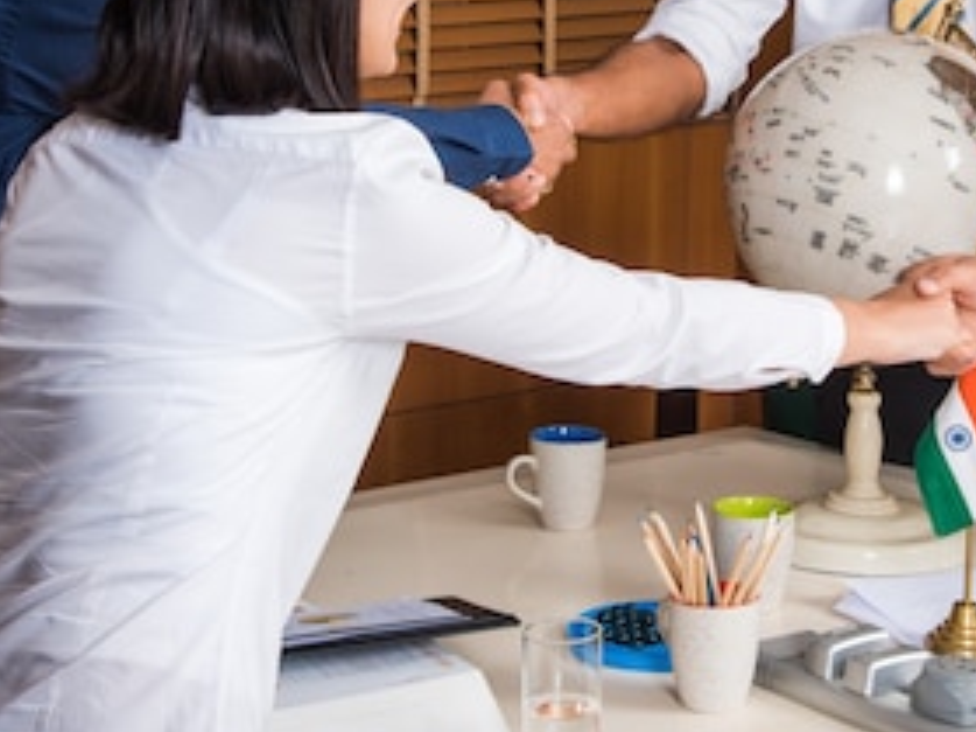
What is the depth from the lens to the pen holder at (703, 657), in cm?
207.8
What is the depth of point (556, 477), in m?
2.635
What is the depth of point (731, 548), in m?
2.322
